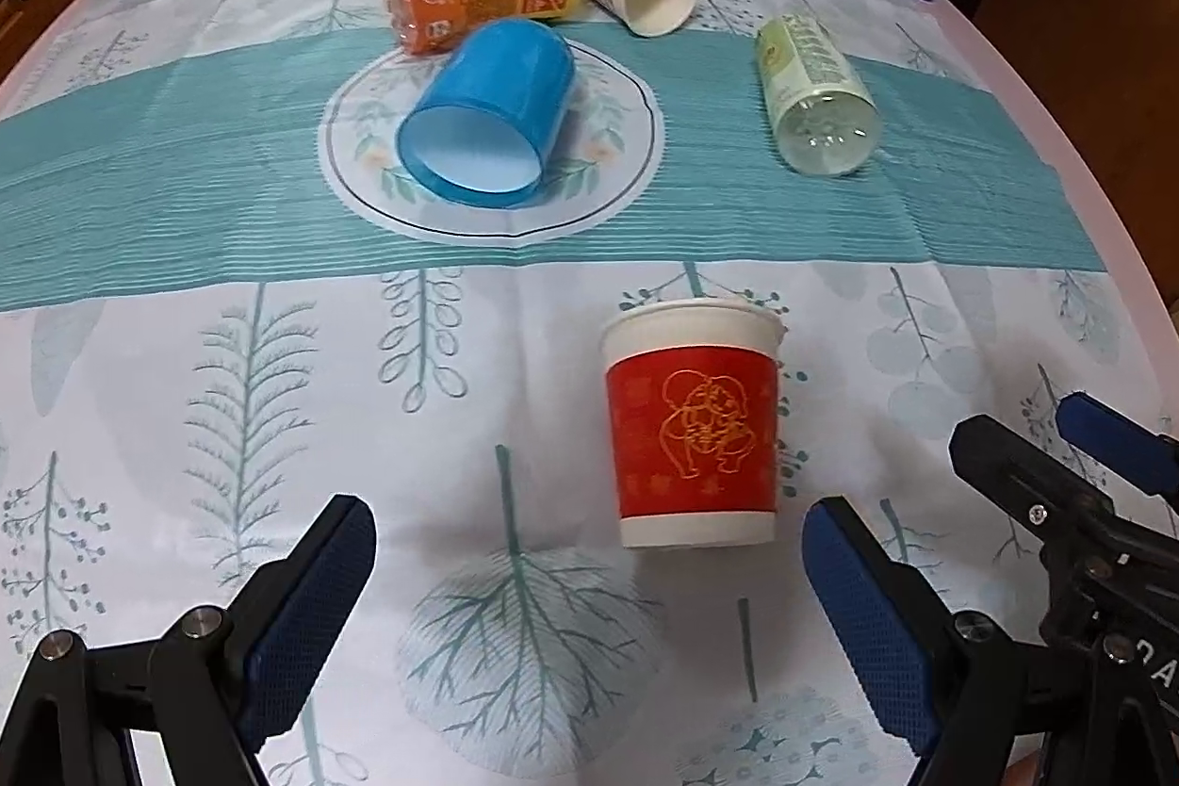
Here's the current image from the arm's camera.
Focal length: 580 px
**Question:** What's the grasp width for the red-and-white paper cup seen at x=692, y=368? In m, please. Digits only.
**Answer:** 0.056

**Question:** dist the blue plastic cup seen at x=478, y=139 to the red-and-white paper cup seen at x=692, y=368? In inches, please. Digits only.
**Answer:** 5.7

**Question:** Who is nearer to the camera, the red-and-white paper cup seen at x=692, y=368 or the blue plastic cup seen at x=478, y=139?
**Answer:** red-and-white paper cup

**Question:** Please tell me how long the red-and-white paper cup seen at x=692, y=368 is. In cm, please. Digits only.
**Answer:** 7.8

